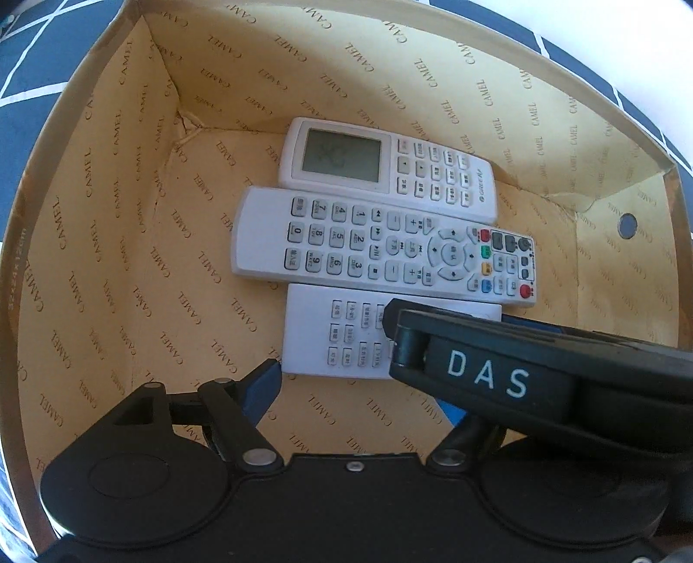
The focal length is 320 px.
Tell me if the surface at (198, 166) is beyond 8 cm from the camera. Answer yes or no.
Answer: Yes
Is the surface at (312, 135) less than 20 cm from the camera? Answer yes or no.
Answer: Yes
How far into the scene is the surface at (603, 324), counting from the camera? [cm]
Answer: Around 18.5 cm
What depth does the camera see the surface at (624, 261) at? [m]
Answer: Around 0.169 m
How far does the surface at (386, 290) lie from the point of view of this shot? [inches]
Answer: Around 6.3 in
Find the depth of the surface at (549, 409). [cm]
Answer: Around 6.0 cm
